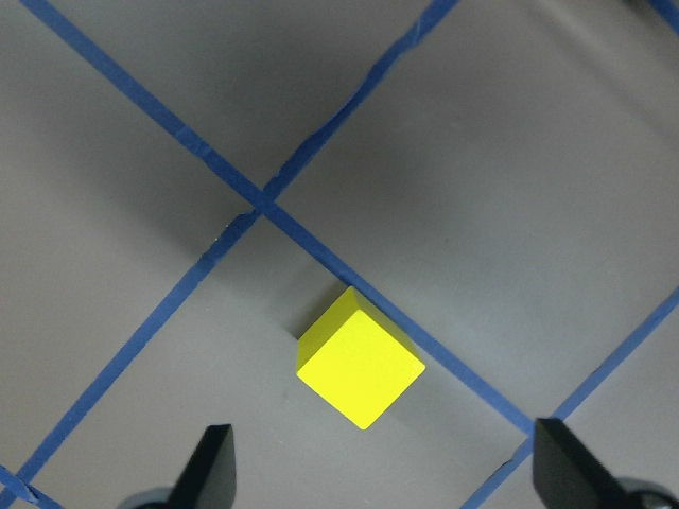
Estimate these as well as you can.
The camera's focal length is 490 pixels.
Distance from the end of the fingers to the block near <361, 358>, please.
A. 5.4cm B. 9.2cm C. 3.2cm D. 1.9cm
B
